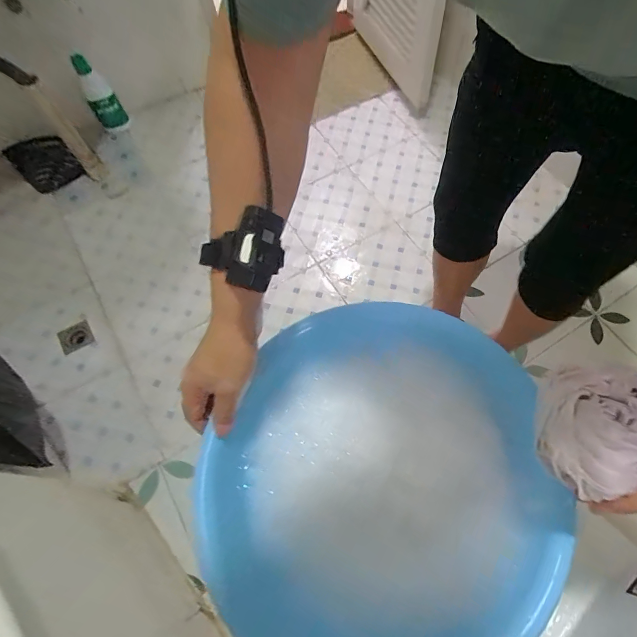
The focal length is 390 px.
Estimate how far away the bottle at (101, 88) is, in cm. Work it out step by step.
Edge pixels: (71, 54), (122, 130)
Physical span ≈ 29.8 cm
Span in pixels = √((122 - 71)² + (130 - 54)²) = 92 px
Distance = focal length · physical span / span in pixels = 390 · 29.8 / 92 = 126.3 cm
